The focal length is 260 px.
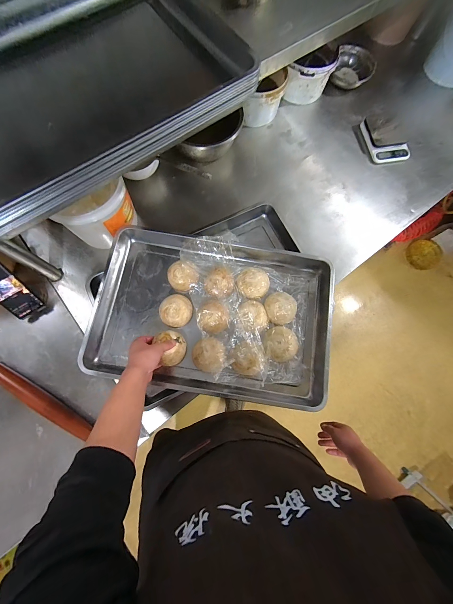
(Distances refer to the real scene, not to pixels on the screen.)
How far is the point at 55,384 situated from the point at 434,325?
2.08 m

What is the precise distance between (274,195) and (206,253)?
0.35 metres

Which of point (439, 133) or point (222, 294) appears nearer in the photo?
point (222, 294)

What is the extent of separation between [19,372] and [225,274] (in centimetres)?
62.3

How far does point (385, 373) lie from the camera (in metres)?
1.62

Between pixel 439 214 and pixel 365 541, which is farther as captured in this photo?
pixel 439 214

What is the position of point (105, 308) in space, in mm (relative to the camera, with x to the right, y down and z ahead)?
(-320, 16, 675)

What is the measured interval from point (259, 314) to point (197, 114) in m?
0.45

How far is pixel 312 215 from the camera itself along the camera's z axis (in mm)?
852

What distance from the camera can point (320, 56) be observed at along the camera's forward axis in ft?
2.73

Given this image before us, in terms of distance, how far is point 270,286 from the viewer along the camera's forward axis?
0.72 meters

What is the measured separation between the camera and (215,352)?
0.63 m

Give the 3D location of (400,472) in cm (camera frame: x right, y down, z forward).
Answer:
(99.5, 97.4, 146.2)

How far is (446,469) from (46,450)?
1.99 meters

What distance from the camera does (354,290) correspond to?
1.70 metres

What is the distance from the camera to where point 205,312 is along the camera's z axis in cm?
65.6

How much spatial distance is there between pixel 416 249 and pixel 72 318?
6.485 feet

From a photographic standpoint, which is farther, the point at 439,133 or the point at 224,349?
the point at 439,133

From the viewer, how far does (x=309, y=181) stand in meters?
0.87

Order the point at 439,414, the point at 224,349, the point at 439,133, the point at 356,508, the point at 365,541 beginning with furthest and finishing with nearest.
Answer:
the point at 439,414 > the point at 439,133 > the point at 224,349 > the point at 356,508 > the point at 365,541

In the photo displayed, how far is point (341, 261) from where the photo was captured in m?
0.81

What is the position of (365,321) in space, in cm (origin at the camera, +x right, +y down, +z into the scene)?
(90.9, 12.5, 167.1)

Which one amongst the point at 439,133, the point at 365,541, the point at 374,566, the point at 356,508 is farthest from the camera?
the point at 439,133
